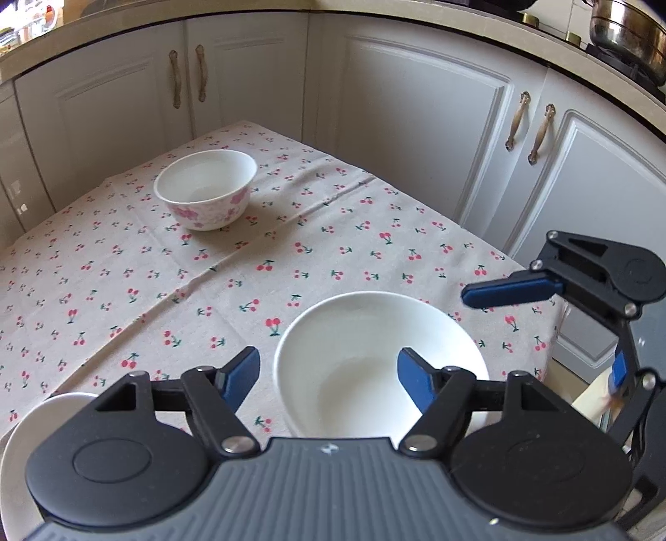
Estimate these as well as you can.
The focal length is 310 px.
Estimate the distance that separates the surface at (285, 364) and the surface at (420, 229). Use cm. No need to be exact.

24 cm

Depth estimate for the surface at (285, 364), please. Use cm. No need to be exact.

14 cm

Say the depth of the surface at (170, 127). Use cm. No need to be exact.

58 cm

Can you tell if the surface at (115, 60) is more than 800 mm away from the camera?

No

